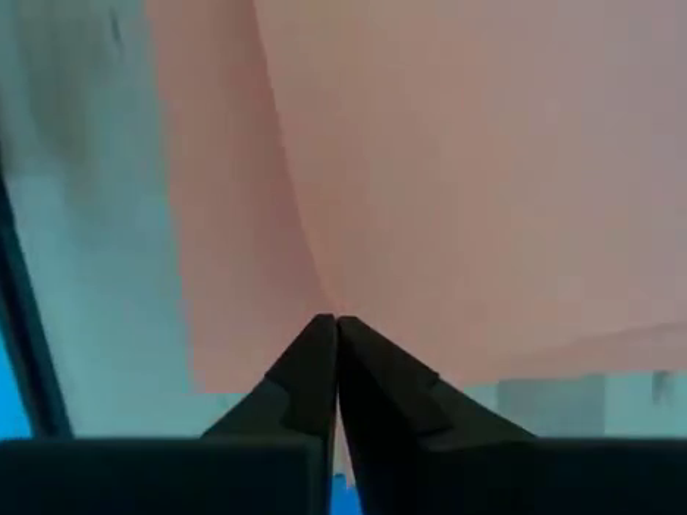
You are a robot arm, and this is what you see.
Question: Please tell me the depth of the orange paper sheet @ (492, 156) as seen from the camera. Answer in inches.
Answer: Roughly 7.2 inches

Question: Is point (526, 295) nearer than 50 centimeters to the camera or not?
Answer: Yes

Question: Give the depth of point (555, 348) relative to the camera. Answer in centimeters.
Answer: Roughly 20.3 centimeters

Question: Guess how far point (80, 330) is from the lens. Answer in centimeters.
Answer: Roughly 19.3 centimeters

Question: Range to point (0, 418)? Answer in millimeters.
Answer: Roughly 203 millimeters

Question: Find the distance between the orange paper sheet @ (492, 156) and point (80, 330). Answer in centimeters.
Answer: Roughly 18.1 centimeters

